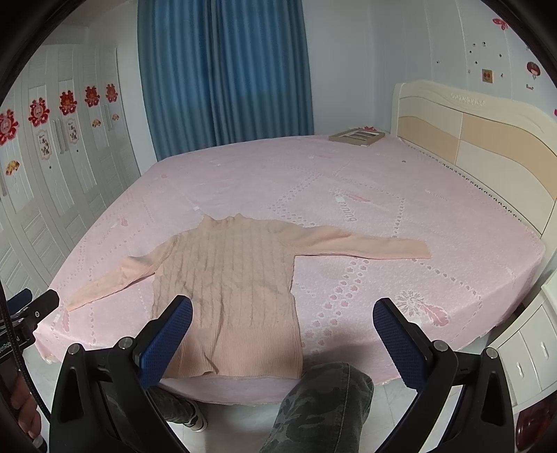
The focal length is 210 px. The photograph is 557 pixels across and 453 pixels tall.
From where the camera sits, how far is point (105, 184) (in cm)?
167.1

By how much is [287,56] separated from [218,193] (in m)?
1.904

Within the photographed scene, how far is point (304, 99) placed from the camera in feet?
6.513

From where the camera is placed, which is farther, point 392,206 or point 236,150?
point 236,150

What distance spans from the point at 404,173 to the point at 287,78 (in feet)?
5.609

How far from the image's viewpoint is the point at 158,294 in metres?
0.464

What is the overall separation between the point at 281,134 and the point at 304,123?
0.295 meters

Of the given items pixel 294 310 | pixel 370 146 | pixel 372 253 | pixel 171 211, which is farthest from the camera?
pixel 370 146

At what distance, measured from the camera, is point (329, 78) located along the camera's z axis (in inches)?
73.29

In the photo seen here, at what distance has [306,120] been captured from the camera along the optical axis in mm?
2130

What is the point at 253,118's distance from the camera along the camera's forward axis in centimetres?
209.3

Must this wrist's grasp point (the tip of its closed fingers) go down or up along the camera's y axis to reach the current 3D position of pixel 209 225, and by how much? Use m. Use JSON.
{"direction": "up", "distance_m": 0.076}

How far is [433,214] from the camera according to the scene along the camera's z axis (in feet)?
2.155

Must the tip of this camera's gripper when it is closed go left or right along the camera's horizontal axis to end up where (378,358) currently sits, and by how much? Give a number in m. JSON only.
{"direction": "right", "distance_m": 0.180}

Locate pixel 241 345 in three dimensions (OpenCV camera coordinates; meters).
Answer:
(-0.077, 0.201, 0.361)

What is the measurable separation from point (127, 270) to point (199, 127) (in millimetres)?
2094

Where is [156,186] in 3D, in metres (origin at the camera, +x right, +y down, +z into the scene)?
(-0.749, -0.300, 1.094)

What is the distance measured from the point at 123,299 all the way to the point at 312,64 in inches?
99.56

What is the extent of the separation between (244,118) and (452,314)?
2411 mm

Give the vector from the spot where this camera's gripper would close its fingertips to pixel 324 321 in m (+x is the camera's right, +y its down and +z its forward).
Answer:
(0.080, 0.129, 0.265)

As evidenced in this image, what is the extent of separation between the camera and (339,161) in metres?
1.119

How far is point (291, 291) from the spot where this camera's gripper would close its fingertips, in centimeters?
34.4

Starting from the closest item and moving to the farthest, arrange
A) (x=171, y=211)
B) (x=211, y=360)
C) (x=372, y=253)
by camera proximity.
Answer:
(x=211, y=360) < (x=372, y=253) < (x=171, y=211)

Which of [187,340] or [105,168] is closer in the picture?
[187,340]

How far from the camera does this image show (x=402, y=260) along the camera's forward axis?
50.0cm

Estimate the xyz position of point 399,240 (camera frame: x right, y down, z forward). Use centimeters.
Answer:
(34.1, 0.9, 56.3)

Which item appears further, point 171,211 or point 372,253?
point 171,211
